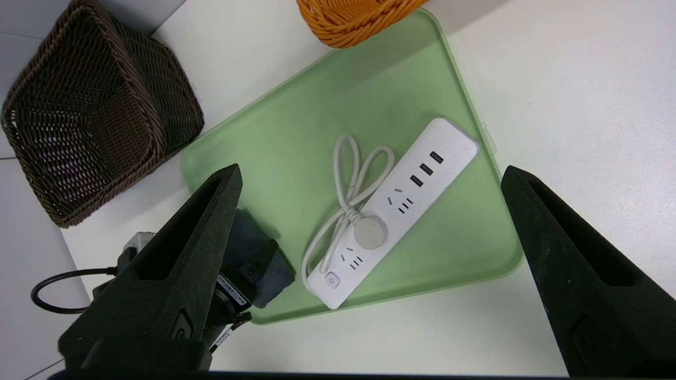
Prompt: Determine whether the spot at pixel (325, 128) or the spot at pixel (591, 59) is closer to the camera.
Response: The nearer one is the spot at pixel (591, 59).

Prompt: Is the spot at pixel (353, 178) more distant from the camera than 0.25 m? Reply YES or NO.
Response: YES

Prompt: For the spot at pixel (80, 34) and the spot at pixel (2, 186), which is farther from the camera?
Response: My answer is the spot at pixel (2, 186).

Prompt: the spot at pixel (523, 160) further from lens than the spot at pixel (393, 328)
Reply YES or NO.
Response: NO

Prompt: How far are the spot at pixel (2, 186) and the spot at pixel (591, 59) from each other?
Response: I get 0.930 m.

Prompt: Could you tell me how far apart the spot at pixel (523, 160) and the spot at pixel (393, 328) really are?
Response: approx 0.228 m

